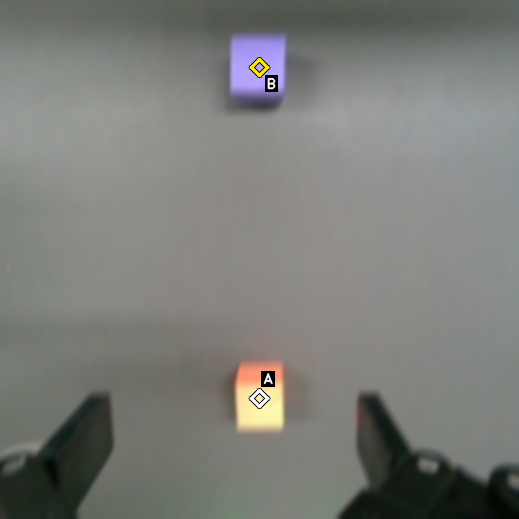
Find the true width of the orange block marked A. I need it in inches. roughly 2.4 in
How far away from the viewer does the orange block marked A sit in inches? roughly 21.0 in
